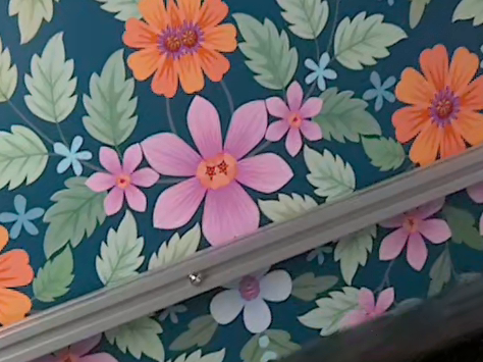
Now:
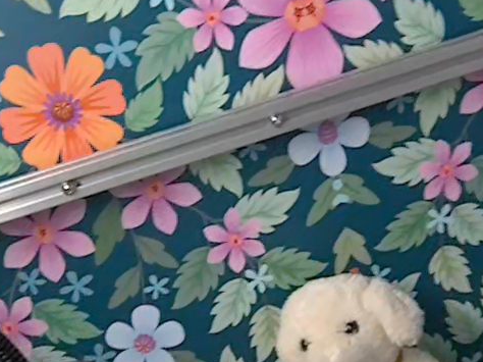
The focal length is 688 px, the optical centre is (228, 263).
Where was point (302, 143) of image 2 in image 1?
[224, 301]
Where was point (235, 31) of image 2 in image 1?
[147, 192]
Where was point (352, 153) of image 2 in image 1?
[276, 307]
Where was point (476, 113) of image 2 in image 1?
[395, 259]
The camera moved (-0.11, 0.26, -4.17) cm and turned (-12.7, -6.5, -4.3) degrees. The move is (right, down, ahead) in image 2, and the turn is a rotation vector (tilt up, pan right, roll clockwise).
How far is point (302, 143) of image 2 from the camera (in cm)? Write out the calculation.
Same point in image 1: (224, 301)
Lens distortion: small, but non-square pixels can throw off triangulation
Estimated depth ~ 70.9 cm
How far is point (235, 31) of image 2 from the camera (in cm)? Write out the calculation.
Same point in image 1: (147, 192)
Lens distortion: small, but non-square pixels can throw off triangulation
Estimated depth ~ 65.2 cm
